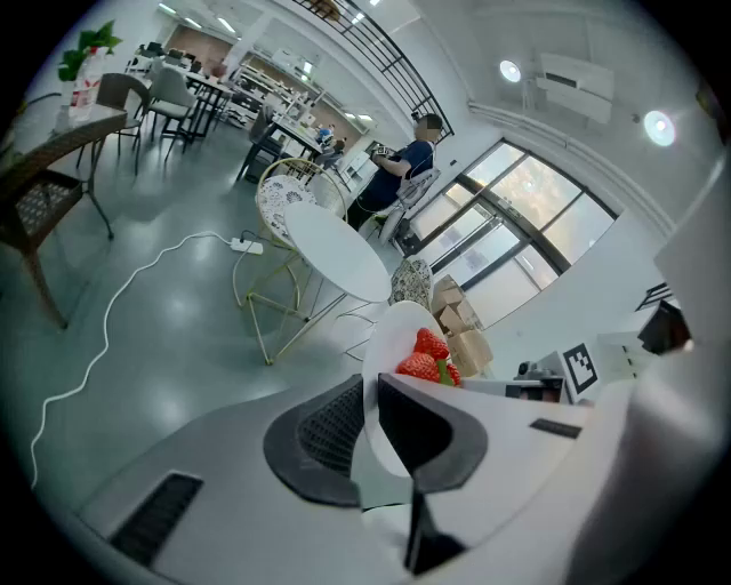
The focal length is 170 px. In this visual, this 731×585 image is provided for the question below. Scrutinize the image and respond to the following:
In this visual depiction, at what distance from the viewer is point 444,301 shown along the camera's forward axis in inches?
102.22

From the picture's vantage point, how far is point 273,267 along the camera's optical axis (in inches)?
46.12

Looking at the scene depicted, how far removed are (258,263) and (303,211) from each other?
764 millimetres

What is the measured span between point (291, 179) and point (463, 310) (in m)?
2.97

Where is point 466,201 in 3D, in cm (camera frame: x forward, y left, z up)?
(367.1, -244.3, 220.9)

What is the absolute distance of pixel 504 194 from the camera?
3068mm

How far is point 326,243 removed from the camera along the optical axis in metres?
0.54

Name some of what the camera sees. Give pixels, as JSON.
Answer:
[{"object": "strawberries", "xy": [425, 357]}, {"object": "plate", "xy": [393, 335]}]

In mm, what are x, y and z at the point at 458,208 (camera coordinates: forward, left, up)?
(3794, -2263, 2055)

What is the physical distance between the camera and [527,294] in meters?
2.59

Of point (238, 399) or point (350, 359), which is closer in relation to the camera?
point (238, 399)

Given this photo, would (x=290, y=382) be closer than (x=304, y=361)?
Yes

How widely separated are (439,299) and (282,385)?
99.86 inches

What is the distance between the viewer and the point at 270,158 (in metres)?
1.58

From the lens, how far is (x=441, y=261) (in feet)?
12.75

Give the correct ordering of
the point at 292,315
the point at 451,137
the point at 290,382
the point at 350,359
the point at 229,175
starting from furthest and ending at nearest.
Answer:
the point at 451,137 → the point at 229,175 → the point at 350,359 → the point at 292,315 → the point at 290,382

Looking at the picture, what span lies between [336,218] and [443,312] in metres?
2.27

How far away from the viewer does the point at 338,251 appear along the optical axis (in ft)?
1.86
